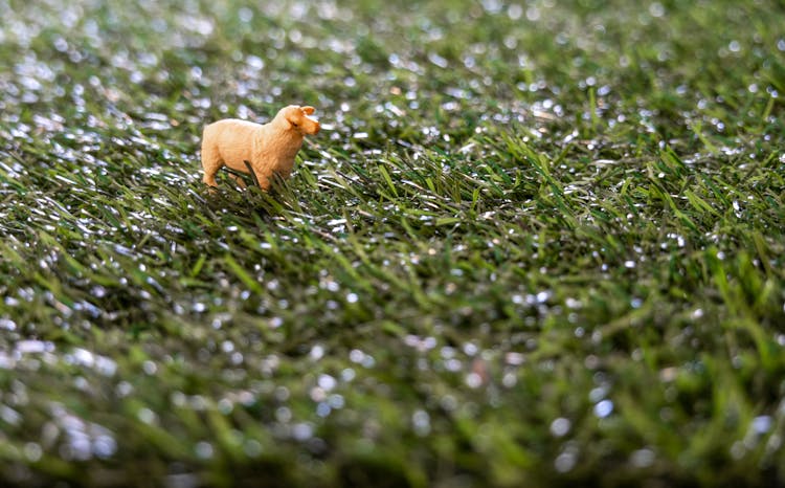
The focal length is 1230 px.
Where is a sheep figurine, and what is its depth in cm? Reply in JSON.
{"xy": [256, 145], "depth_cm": 31.2}
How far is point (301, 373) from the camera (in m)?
0.264
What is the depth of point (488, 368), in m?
0.261
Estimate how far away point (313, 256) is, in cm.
30.1
